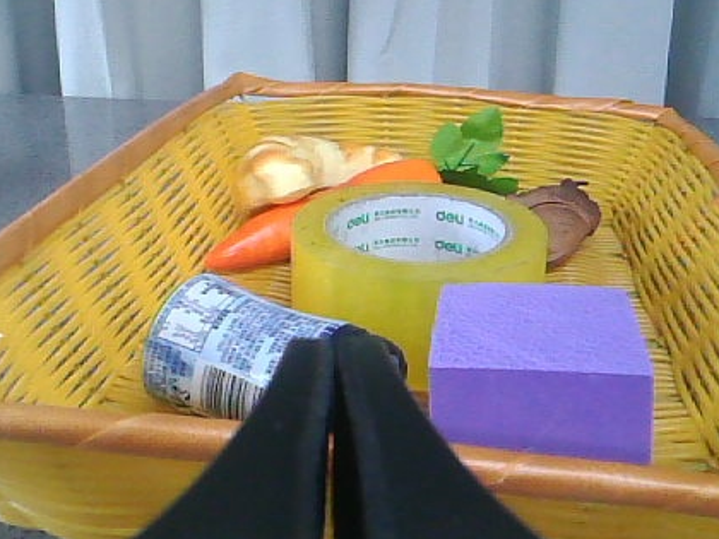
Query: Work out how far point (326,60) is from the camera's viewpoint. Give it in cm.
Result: Around 75.4 cm
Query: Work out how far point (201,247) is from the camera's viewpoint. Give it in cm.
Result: Around 42.4 cm
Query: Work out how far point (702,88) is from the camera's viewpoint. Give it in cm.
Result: Around 72.0 cm
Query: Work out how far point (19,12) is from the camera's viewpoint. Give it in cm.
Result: Around 78.4 cm
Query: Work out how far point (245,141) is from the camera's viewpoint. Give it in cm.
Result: Around 50.2 cm
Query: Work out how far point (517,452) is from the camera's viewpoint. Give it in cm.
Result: Around 20.2 cm
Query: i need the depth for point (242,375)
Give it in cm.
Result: Around 28.3 cm
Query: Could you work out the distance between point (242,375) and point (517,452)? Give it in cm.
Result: Around 11.1 cm
